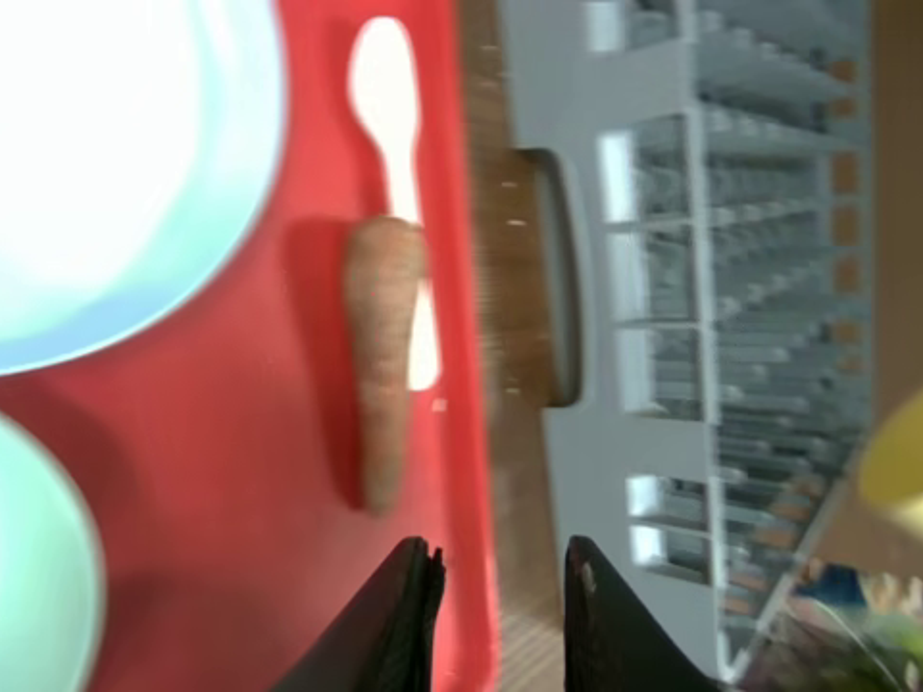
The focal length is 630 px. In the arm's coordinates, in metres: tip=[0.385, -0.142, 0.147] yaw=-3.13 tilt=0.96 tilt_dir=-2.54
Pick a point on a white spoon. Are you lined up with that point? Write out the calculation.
White spoon: at (383, 95)
Going straight down, the gripper lands at: (116, 456)
Gap right in the picture ≈ 0.095 m
Gap up in the picture ≈ 0.145 m
Picture right, in the arm's axes = (cos(yaw), sin(yaw)) = (cos(-3.13), sin(-3.13)) = (-1.000, -0.012)
Picture up, in the arm's axes = (-sin(yaw), cos(yaw)) = (0.012, -1.000)
Move = gap right × picture right + gap up × picture up = 0.095 × (-1.000, -0.012) + 0.145 × (0.012, -1.000) = (-0.093, -0.146) m
Target = tip + move = (0.385, -0.142) + (-0.093, -0.146) = (0.292, -0.288) m
Distance to move = √((-0.093)² + (-0.146)²) = 0.173 m
Lined up (within 0.02 m)? 0.173 ≥ 0.02, so no
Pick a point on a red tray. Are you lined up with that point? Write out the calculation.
Red tray: at (197, 423)
Going straight down, the gripper lands at: (116, 456)
Gap right in the picture ≈ 0.025 m
Gap up in the picture ≈ 0.010 m
Picture right, in the arm's axes = (cos(yaw), sin(yaw)) = (cos(-3.13), sin(-3.13)) = (-1.000, -0.012)
Picture up, in the arm's axes = (-sin(yaw), cos(yaw)) = (0.012, -1.000)
Move = gap right × picture right + gap up × picture up = 0.025 × (-1.000, -0.012) + 0.010 × (0.012, -1.000) = (-0.025, -0.010) m
Target = tip + move = (0.385, -0.142) + (-0.025, -0.010) = (0.360, -0.152) m
Distance to move = √((-0.025)² + (-0.010)²) = 0.027 m
Lined up (within 0.02 m)? 0.027 ≥ 0.02, so no
